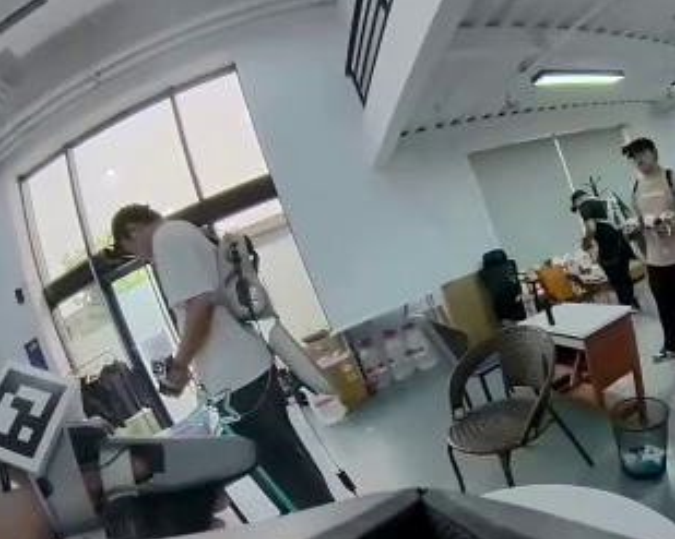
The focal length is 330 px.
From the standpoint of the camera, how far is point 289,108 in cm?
429.0

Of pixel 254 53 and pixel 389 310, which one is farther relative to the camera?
pixel 254 53

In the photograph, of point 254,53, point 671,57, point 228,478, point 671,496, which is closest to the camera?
point 228,478

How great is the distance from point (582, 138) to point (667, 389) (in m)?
4.538

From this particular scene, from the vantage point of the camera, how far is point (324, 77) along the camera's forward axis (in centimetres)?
432.9

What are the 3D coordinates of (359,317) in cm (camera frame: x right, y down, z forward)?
(25.4, 58.2, 401.7)

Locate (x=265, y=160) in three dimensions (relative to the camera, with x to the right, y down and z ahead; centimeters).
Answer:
(-92.0, -136.1, 422.6)

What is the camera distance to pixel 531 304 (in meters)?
3.759

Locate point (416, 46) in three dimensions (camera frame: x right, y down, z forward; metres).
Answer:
(0.446, -1.522, 2.030)

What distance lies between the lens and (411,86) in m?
2.456

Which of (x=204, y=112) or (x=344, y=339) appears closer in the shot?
(x=344, y=339)

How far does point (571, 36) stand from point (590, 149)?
3.014 meters

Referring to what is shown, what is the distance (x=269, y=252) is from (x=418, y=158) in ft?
7.543

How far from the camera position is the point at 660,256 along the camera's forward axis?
1.695m

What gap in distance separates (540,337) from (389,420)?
191.3 cm

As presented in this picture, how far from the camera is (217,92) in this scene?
15.053 feet

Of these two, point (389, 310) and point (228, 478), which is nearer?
point (228, 478)

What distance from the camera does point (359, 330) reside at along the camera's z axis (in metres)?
3.616

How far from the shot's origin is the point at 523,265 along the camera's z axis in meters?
4.202

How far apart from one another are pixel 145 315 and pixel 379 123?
3.757 m

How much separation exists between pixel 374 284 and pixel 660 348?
316.7 cm

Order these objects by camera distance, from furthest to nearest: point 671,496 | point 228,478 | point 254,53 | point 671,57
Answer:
point 254,53, point 671,57, point 671,496, point 228,478

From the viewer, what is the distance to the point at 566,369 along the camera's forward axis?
1.744 meters
